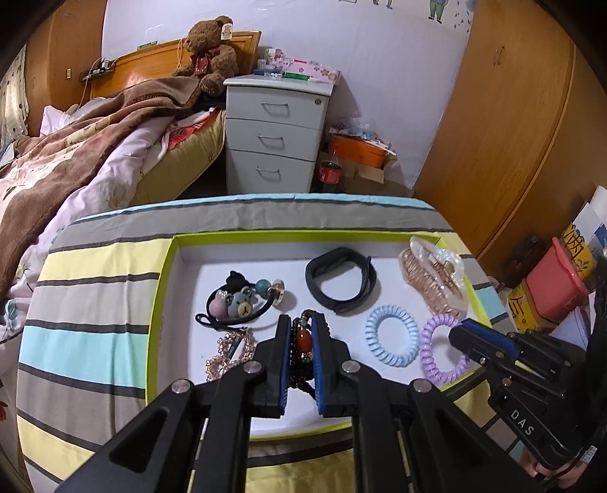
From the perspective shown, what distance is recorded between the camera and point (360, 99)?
3.295 feet

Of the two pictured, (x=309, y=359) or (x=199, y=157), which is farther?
(x=199, y=157)

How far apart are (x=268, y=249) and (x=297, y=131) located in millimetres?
753

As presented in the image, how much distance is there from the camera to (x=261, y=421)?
0.125 m

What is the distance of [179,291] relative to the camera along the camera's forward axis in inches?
6.82

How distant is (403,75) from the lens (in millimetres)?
846

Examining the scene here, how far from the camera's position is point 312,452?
0.116 m

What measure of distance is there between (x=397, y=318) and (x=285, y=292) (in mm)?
103

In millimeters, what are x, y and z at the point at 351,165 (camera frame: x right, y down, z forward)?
(252, -463, 1051)

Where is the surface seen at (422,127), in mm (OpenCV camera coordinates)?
(693, -757, 1037)

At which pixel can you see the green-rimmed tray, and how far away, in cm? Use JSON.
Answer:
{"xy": [167, 265], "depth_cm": 15.9}

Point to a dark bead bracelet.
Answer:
[302,341]

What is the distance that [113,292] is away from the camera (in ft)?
0.532

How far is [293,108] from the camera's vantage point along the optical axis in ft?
2.352

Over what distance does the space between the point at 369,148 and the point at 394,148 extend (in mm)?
294

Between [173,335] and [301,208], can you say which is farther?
[301,208]

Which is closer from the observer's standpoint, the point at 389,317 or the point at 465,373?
the point at 465,373

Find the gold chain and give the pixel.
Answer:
[227, 353]

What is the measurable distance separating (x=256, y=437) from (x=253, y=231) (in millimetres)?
152

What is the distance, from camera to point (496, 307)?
0.728 feet

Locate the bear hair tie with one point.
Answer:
(238, 303)
